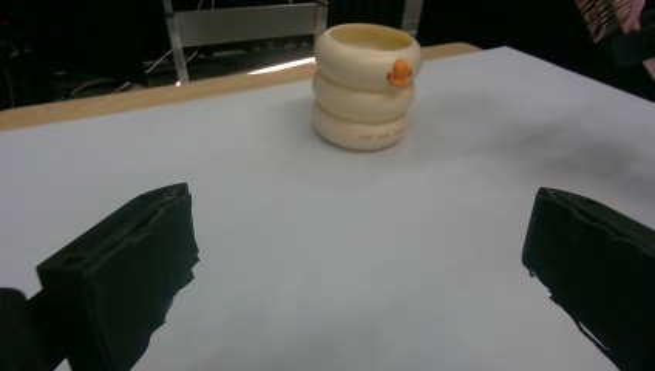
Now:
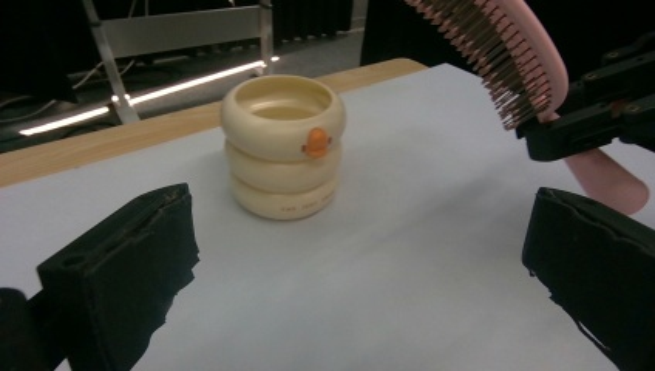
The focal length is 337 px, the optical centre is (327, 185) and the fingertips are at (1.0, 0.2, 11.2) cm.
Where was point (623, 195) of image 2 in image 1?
out of view
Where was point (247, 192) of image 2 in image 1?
[330, 121]
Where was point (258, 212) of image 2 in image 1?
[337, 141]
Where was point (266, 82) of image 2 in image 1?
[353, 29]
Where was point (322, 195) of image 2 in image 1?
[395, 129]
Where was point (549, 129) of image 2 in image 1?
[633, 34]
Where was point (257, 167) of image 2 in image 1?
[343, 95]
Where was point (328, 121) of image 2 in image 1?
[410, 55]
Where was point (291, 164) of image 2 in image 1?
[374, 93]
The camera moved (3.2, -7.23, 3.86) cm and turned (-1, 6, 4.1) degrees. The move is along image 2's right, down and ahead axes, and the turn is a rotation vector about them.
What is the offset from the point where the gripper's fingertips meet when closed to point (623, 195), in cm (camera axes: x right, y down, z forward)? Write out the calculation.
In image 1: out of view, so can't triangulate
Depth by eye ~ 20.6 cm
Right of the camera ~ 18.3 cm
Down from the camera ~ 0.6 cm
Offset = (right, down, depth) - fingertips = (18.3, 0.6, 20.6) - (1.0, 0.2, 11.2) = (17.3, 0.4, 9.4) cm
Between the fingers? no
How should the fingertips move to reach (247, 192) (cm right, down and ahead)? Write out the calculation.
In image 1: (330, 121)
Lens distortion: small
Without the rotation = (330, 121) rotated by (1, -6, -4.1) degrees = (290, 116)
Shift in y = 116 - 192 = -76 px
Pixels from centre = 116 - 185 = -69 px
Depth = (focal length * move down - pixels from centre * move ahead) / shift = (337 * (-7.23) - (-69) * 3.86) / (-76) = (-2436.51 - (-266.34)) / (-76) = -2170.17 / (-76) = 28.6 cm
Right of the camera = (x - centre x) * depth / focal length = (247 - 327) * 28.6 / 337 = -6.8 cm
Down from the camera = (y - centre y) * depth / focal length = (192 - 185) * 28.6 / 337 = 0.6 cm
Offset = (right, down, depth) - fingertips = (-6.8, 0.6, 28.6) - (1.0, 0.2, 11.2) = (-7.8, 0.4, 17.4) cm
Between the fingers? no
